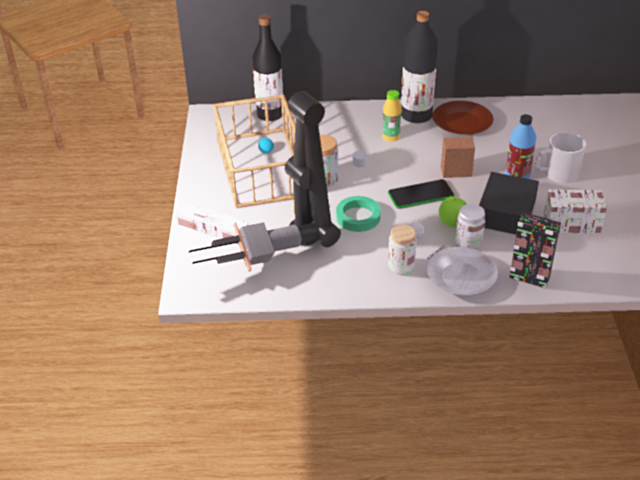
Input: How long is the bottle at 521,148 in actual size? Reply in plain English.
Output: Around 0.5 ft long.
Input: Give the depth of the bottle at 521,148 relative to the camera. Reply in plain English.
Output: It's 7.6 ft away.
Input: would the bottle at 521,148 be more than 0.47 ft across
Output: No
Input: how wide the plate at 462,270 is? Reply in plain English.
Output: 0.5 ft or so.
